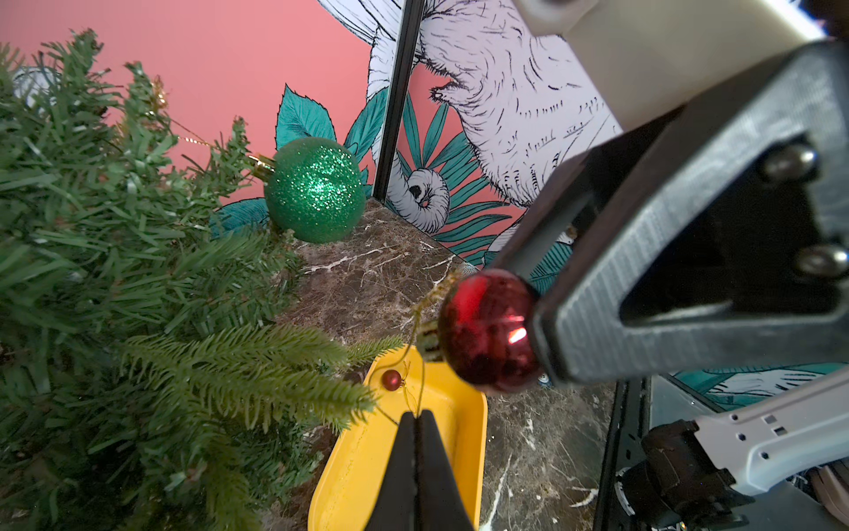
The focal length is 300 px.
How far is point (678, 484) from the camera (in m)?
0.322
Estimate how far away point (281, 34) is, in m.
0.510
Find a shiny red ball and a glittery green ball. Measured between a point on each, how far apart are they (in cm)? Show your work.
Shiny red ball: at (390, 379), depth ≈ 43.3 cm
Glittery green ball: at (314, 189), depth ≈ 15.8 cm
Gap across the image ≈ 20.0 cm
Depth gap = 43.3 − 15.8 = 27.5 cm
Straight-line distance = √(gap across the image² + depth gap²) = √(20.0² + 27.5²) = 34.0 cm
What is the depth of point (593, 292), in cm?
5.2
